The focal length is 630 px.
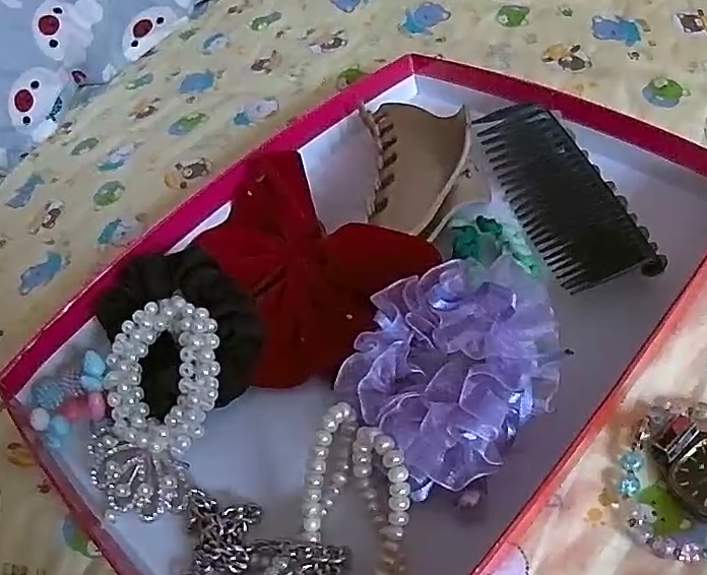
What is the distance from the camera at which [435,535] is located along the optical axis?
0.18m

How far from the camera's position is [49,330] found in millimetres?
265

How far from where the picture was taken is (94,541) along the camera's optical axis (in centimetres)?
18.7

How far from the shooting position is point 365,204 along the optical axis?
29.8 centimetres

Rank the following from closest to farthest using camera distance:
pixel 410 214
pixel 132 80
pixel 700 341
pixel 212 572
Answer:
pixel 212 572
pixel 700 341
pixel 410 214
pixel 132 80

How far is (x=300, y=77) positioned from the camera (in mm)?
419

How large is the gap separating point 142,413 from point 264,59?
1.031 feet

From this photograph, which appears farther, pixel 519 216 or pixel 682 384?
pixel 519 216

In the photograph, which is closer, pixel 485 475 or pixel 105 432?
pixel 485 475

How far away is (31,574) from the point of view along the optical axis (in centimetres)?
20.4

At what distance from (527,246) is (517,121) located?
81 mm

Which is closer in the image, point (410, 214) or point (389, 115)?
point (410, 214)

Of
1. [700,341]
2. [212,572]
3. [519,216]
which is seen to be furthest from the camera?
[519,216]

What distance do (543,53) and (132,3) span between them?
1.196 ft

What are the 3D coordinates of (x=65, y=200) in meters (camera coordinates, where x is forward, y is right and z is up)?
(0.392, -0.195, 0.066)

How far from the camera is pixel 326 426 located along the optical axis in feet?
0.63

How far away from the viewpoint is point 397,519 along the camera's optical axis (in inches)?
6.98

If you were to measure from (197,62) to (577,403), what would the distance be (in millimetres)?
418

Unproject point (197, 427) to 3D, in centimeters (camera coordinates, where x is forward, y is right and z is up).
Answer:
(22.0, -5.8, -4.9)

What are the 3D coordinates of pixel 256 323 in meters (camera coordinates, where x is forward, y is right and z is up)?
(0.241, -0.038, -0.013)

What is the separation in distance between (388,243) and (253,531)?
12.0 cm

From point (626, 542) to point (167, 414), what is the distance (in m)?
0.17

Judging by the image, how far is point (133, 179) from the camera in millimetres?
382
